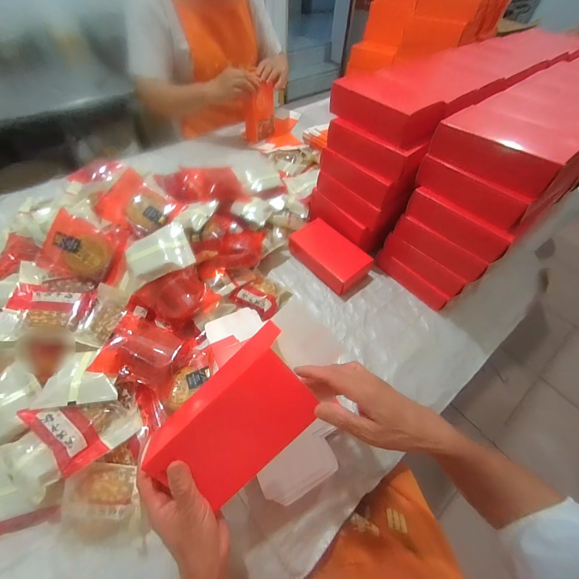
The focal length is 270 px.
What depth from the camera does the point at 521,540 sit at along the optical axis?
24.5 centimetres

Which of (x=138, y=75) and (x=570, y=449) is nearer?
(x=138, y=75)

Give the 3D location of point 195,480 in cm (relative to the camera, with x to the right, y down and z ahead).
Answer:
(-9.4, 19.1, 26.6)

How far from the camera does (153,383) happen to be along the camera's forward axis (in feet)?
1.362

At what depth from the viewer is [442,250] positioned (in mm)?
472

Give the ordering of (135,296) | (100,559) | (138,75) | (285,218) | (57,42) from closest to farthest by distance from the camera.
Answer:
(100,559) < (135,296) < (285,218) < (138,75) < (57,42)

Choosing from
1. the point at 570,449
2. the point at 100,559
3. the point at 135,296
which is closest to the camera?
the point at 100,559

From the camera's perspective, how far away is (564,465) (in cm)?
135.2

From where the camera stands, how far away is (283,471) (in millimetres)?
364

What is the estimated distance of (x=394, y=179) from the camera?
48.4cm

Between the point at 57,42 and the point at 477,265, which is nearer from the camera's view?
the point at 477,265

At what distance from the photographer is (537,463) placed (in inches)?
57.60

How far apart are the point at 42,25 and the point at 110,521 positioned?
2634mm

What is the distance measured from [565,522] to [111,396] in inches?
20.72

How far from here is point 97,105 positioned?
4.781 ft

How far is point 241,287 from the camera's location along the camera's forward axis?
21.25 inches

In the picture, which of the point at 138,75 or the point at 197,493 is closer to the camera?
the point at 197,493

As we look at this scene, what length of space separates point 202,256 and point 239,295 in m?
0.103

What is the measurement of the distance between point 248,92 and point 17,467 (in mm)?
969

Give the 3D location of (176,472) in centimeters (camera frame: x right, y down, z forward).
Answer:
(-10.9, 17.6, 25.6)

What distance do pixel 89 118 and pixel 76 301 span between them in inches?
61.48

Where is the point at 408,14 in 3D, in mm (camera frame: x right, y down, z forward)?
(400, -918, 908)

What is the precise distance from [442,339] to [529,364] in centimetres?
93.5
